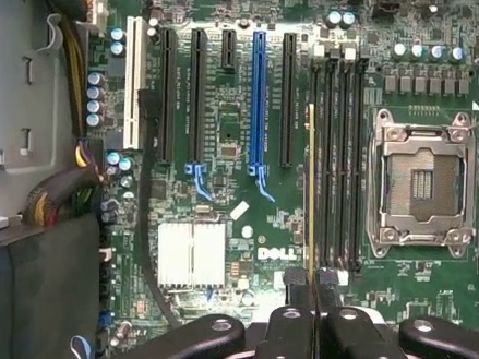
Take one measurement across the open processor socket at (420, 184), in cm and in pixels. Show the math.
Physical size ≈ 8.2 cm
Opposite edges: (420, 244), (422, 125)
Apparent size = √((422 - 420)² + (244 - 125)²) = 119 px
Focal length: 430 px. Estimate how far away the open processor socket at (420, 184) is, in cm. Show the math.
Distance from the camera = focal length × physical size / apparent size = 430 × 8.2 / 119 = 29.6 cm
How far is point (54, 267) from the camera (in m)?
0.209
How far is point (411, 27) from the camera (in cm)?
30.0
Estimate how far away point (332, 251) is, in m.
0.295
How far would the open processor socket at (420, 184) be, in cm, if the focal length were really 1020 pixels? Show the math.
Distance from the camera = focal length × physical size / apparent size = 1020 × 8.2 / 119 = 70.3 cm
